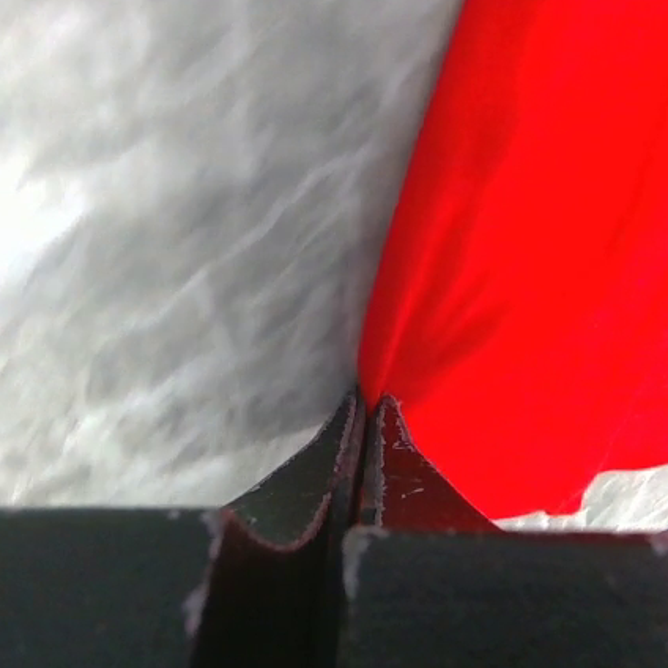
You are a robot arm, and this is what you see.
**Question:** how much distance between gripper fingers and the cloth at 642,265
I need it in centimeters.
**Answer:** Around 7.6 centimeters

